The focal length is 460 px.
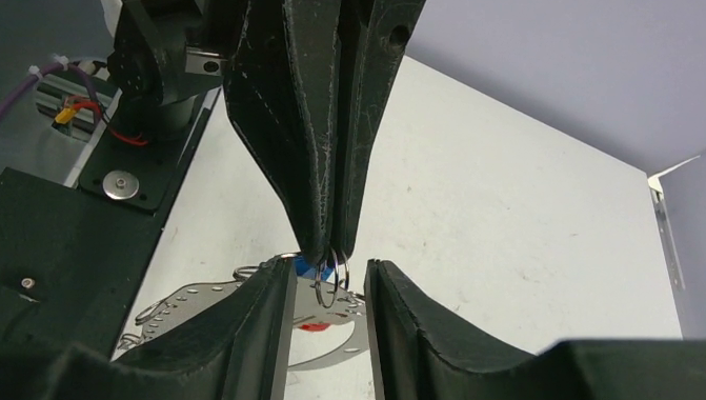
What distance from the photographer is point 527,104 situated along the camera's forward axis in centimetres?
74.4

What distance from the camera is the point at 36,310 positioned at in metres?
0.331

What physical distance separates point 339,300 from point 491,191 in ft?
1.602

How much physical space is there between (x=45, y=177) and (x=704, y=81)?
81.8 cm

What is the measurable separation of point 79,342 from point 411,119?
0.452 meters

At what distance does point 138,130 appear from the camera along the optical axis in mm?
419

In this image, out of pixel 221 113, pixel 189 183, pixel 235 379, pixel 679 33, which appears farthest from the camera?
pixel 679 33

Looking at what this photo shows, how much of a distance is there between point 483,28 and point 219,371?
26.00 inches

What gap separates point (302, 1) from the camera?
0.430 feet

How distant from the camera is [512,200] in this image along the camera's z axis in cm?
62.6

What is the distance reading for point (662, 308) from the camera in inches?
26.11

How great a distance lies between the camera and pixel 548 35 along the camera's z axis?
2.076 ft

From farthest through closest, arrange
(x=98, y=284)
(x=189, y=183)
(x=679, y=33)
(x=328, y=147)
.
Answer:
(x=679, y=33) → (x=189, y=183) → (x=98, y=284) → (x=328, y=147)

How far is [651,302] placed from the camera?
659 millimetres

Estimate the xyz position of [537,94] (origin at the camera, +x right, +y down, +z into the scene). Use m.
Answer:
(0.286, -0.164, 0.722)

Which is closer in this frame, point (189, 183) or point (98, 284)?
point (98, 284)

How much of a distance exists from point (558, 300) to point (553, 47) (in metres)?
0.347

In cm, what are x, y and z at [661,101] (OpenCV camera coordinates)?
(46.1, -14.7, 69.5)

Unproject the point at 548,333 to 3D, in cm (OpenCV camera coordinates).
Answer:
(23.5, 16.0, 54.8)

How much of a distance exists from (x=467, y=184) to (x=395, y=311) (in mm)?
514

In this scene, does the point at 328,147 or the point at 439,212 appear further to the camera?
the point at 439,212

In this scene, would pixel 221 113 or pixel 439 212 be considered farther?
pixel 439 212

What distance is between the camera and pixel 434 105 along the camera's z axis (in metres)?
0.643
